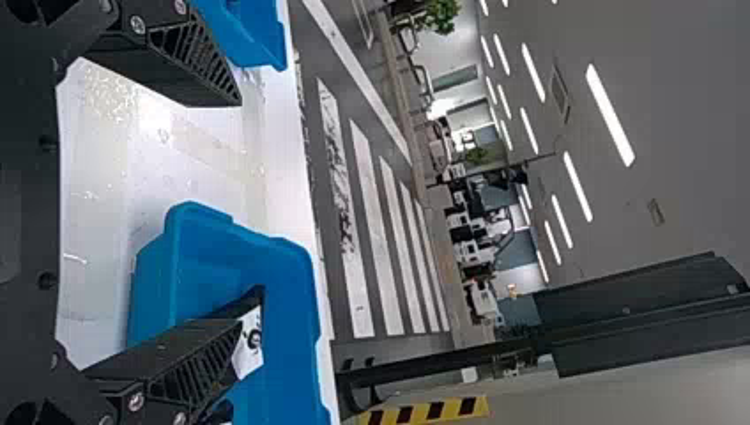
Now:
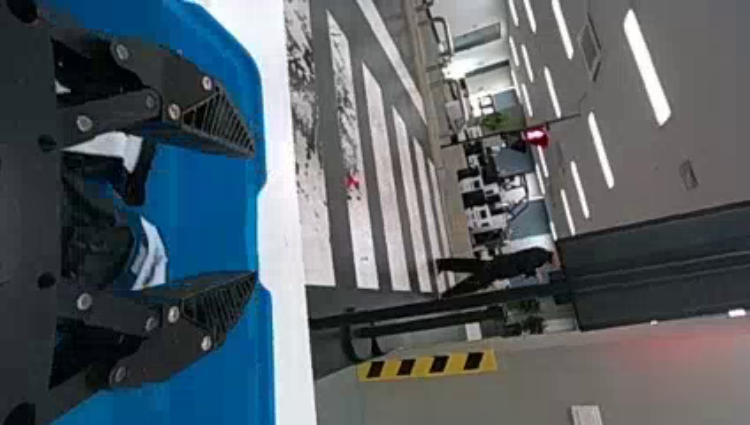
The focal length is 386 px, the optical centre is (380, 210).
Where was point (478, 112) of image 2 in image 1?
[460, 147]
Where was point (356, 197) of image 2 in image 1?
[349, 249]
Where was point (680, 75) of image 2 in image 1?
[638, 123]
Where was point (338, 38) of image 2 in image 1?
[328, 100]
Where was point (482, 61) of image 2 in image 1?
[461, 99]
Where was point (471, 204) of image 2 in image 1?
[458, 239]
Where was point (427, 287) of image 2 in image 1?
[420, 329]
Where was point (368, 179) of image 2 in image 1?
[360, 231]
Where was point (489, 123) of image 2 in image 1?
[471, 158]
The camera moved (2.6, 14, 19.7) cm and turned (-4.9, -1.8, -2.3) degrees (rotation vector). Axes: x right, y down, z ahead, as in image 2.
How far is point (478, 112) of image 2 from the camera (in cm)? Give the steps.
In image 1: (460, 147)
Lens distortion: small
With the camera's turn undone = (460, 147) rotated by (4.9, 1.8, 2.3) degrees = (477, 116)
Parallax in y = 116 - 112 = 4 px, too small to triangulate
Estimated depth ≈ 785.5 cm
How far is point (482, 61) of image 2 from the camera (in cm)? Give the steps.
In image 1: (461, 99)
Lens distortion: small
With the camera's turn undone = (461, 99) rotated by (4.9, 1.8, 2.3) degrees = (482, 65)
Parallax in y = 65 - 61 = 4 px, too small to triangulate
Estimated depth ≈ 755.0 cm
